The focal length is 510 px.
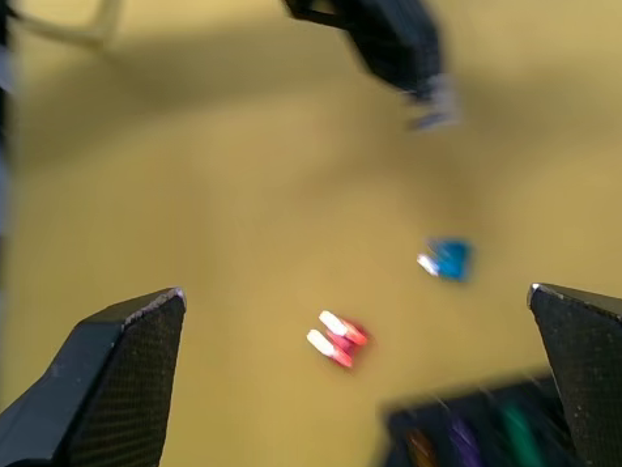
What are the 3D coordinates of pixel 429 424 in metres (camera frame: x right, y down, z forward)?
(0.041, 0.066, 0.172)

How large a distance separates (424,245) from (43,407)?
0.643 feet

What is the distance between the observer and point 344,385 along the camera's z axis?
0.205 metres

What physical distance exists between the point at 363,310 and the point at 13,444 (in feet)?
0.577

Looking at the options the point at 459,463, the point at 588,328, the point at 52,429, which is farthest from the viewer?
the point at 459,463

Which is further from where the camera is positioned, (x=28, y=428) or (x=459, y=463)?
(x=459, y=463)

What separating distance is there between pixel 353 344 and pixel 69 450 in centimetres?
16.4

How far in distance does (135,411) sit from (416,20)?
0.176 m

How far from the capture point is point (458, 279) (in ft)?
0.732

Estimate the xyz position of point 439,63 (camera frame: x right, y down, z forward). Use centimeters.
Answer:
(4.9, -6.4, 19.6)

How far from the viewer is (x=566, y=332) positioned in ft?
0.298

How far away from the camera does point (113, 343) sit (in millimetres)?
69

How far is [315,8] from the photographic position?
0.228 meters

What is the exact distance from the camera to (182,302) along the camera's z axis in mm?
103

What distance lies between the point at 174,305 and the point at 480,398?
123mm

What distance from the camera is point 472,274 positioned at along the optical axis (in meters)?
0.225

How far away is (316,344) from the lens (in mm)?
214

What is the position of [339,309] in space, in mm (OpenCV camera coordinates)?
(12, 34, 223)

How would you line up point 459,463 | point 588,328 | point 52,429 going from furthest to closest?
point 459,463, point 588,328, point 52,429

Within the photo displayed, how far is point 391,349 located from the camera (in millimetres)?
211

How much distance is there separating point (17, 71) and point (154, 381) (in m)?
0.339

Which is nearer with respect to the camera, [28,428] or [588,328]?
[28,428]
